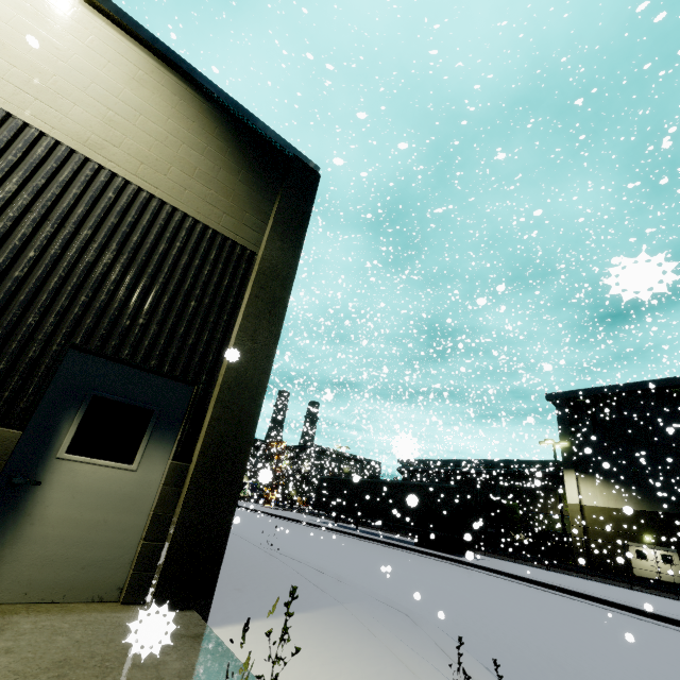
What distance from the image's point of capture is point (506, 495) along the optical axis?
38.5 meters

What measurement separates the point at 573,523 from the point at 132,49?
4154 centimetres

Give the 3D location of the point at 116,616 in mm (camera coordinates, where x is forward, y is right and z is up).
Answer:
(3375, -2220, -2747)

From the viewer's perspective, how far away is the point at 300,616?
15.9 feet

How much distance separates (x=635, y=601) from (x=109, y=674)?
17.5 meters

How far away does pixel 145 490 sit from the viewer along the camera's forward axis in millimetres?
4164

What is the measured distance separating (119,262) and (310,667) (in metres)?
5.17

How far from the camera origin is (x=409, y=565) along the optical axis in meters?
14.2

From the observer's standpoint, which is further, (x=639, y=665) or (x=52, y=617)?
(x=639, y=665)

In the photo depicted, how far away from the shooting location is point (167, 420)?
4.51 m

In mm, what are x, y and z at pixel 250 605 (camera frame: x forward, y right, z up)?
(4992, -1318, -3892)

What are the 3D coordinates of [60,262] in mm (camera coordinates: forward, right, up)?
(4105, -3381, 930)

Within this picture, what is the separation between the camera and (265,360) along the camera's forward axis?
527cm

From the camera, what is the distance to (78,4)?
507 cm

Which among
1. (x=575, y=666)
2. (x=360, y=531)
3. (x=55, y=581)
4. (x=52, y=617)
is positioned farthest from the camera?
(x=360, y=531)

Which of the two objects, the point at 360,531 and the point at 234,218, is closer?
the point at 234,218

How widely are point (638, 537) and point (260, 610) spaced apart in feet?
120

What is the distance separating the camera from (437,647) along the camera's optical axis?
459cm

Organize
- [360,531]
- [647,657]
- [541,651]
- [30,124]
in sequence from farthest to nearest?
[360,531], [647,657], [541,651], [30,124]

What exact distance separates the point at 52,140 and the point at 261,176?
307 cm

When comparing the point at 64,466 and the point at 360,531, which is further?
the point at 360,531

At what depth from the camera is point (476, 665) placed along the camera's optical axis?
4070mm

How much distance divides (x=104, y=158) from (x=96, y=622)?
5.49 meters
